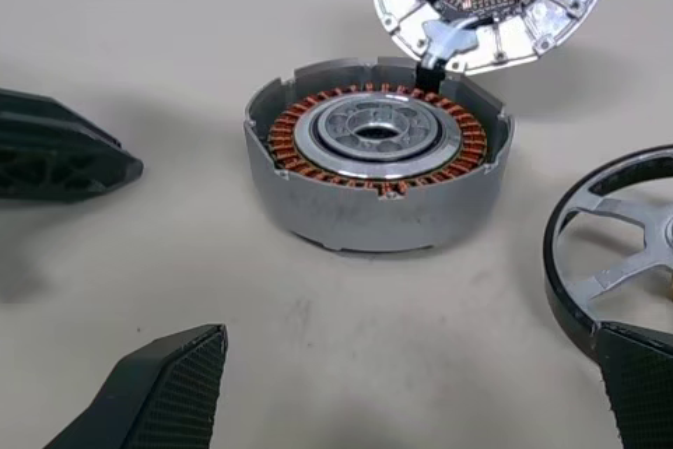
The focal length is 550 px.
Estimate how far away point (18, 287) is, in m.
0.177
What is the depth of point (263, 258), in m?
0.183
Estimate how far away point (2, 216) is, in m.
0.202
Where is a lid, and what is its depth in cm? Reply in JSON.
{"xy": [466, 9], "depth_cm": 20.7}
